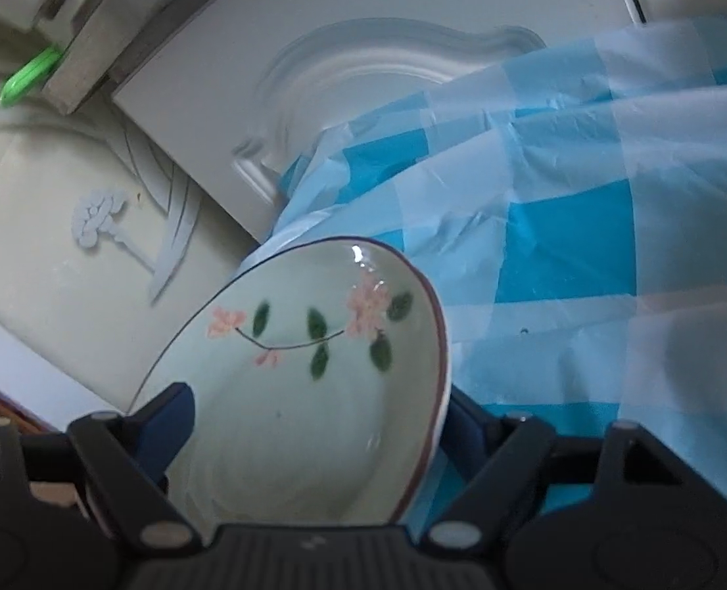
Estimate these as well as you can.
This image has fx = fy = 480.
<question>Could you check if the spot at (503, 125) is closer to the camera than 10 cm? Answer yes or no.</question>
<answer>no</answer>
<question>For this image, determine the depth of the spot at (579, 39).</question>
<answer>The spot at (579, 39) sits about 20.6 cm away.</answer>
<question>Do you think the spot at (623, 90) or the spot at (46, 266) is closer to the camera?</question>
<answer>The spot at (623, 90) is nearer.</answer>
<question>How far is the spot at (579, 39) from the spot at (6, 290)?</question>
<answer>The distance is about 46.5 cm.</answer>
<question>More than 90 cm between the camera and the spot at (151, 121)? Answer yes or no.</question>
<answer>no</answer>
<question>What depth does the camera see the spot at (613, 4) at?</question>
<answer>The depth is 18.9 cm.</answer>
